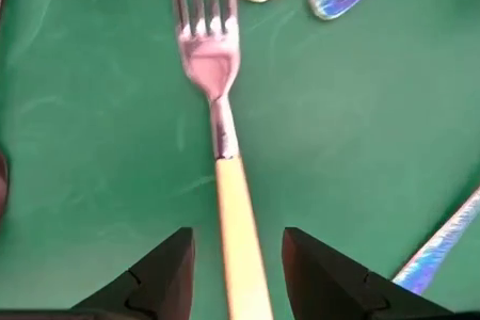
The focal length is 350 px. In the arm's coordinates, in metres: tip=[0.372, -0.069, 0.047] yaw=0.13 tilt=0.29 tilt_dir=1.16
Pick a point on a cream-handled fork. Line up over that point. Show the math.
Cream-handled fork: pixel (225, 173)
Spot straight below the gripper: (206, 212)
Gap right in the picture ≈ 0.007 m
Gap up in the picture ≈ 0.018 m
Picture right, in the arm's axes = (cos(yaw), sin(yaw)) = (cos(0.13), sin(0.13)) = (0.992, 0.130)
Picture up, in the arm's axes = (-sin(yaw), cos(yaw)) = (-0.130, 0.992)
Move = gap right × picture right + gap up × picture up = 0.007 × (0.992, 0.130) + 0.018 × (-0.130, 0.992) = (0.005, 0.019) m
Goal = tip + move = (0.372, -0.069) + (0.005, 0.019) = (0.377, -0.050) m
Distance to move = √(0.005² + 0.019²) = 0.01965 m
Lined up before moving (within 0.02 m)? 0.01965 < 0.02, so yes
